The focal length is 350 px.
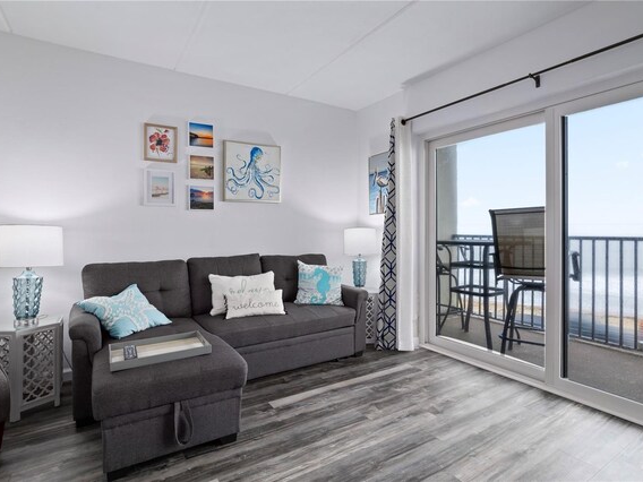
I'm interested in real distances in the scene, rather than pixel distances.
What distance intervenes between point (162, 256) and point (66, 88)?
1491 millimetres

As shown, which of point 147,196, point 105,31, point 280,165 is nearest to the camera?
point 105,31

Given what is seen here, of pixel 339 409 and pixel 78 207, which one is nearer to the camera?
pixel 339 409

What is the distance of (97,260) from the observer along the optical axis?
2.94 meters

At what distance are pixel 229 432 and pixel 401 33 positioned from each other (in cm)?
284

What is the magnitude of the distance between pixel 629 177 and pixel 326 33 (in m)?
2.26

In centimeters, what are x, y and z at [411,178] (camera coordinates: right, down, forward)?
(88, -61, 344)

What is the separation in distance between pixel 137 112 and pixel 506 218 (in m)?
3.22

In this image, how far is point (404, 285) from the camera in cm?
339

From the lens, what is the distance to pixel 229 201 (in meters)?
3.47

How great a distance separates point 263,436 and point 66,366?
192 cm

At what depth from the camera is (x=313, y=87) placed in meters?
3.58

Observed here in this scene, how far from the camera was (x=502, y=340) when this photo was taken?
3.00 metres

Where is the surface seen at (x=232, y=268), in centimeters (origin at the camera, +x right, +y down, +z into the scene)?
(-78, 24, 315)

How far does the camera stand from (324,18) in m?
2.42

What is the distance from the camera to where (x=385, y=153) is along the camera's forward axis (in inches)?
152

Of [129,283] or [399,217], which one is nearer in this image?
[129,283]

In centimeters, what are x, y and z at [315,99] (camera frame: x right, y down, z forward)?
(-6, -155, 389)

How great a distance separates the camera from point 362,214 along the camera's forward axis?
4.19 m

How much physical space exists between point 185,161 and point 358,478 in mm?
2822

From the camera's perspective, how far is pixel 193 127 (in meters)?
3.28

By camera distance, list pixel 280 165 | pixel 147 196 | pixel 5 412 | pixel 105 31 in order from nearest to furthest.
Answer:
pixel 5 412
pixel 105 31
pixel 147 196
pixel 280 165

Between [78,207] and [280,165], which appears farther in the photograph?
[280,165]
